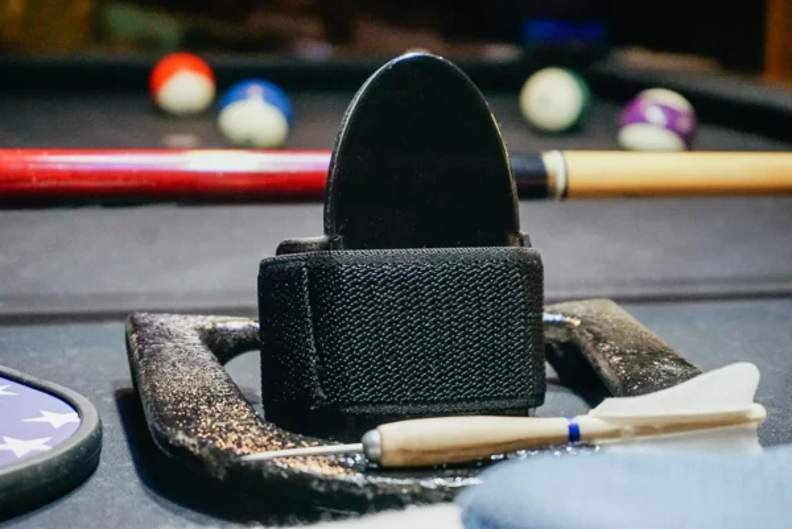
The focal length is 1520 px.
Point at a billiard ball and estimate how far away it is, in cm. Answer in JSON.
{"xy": [255, 115], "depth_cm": 115.5}
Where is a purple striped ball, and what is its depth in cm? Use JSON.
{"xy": [658, 122], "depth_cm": 116.3}
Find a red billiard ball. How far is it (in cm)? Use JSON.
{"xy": [182, 85], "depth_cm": 130.5}
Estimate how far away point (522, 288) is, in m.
0.661
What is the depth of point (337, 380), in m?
0.648
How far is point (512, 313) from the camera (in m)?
0.660
